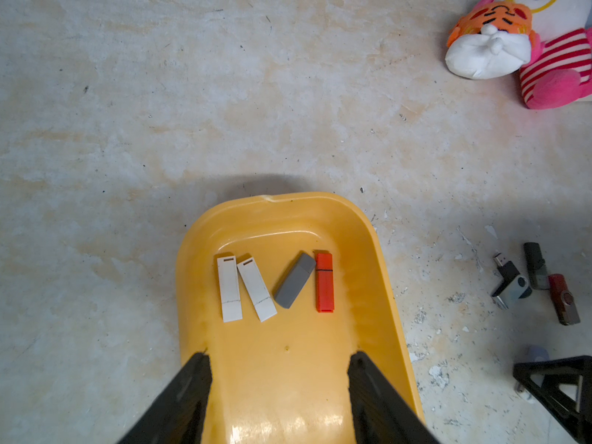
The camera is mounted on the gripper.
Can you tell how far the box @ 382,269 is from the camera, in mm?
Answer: 208
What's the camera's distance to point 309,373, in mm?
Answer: 233
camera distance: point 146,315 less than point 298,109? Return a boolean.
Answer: true
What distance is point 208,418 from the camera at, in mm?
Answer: 192
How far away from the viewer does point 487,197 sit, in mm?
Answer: 338
